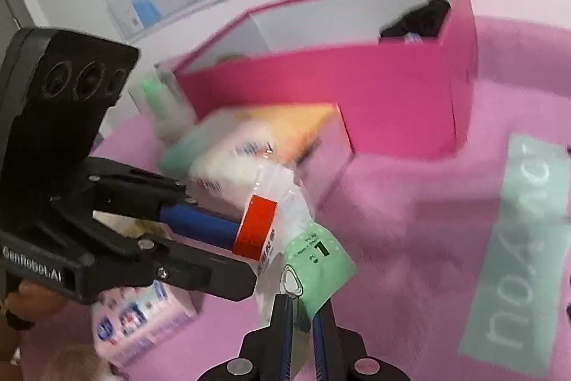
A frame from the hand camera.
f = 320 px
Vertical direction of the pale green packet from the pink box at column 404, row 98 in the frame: down
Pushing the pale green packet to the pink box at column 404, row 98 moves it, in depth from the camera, farther
